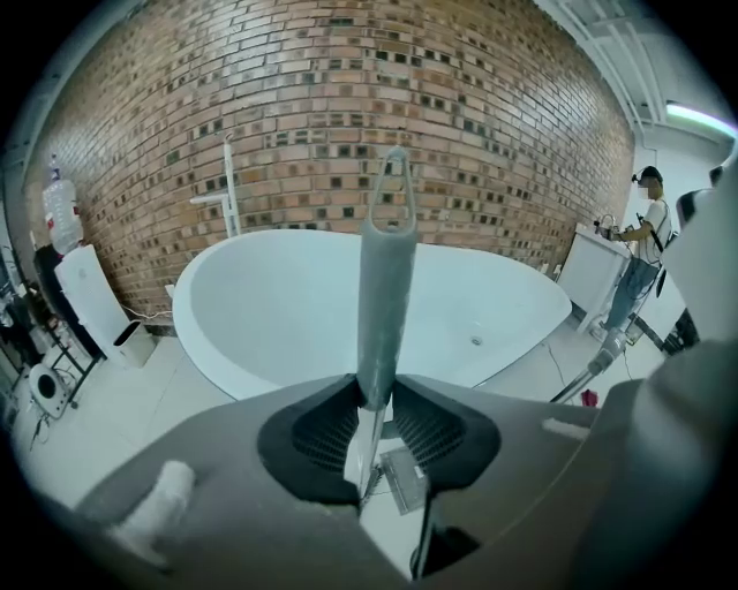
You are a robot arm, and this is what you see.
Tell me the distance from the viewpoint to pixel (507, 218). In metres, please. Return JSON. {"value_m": 0.773}
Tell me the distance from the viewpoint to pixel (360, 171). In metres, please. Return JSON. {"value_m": 0.581}
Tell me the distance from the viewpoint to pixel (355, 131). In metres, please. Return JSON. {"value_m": 0.496}
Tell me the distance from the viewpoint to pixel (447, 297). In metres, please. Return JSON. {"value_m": 0.850}
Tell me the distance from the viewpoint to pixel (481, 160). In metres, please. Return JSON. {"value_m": 0.598}
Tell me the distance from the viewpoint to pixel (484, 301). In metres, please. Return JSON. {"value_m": 0.798}
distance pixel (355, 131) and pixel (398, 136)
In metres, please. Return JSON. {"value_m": 0.161}
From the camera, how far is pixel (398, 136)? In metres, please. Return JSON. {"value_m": 0.523}
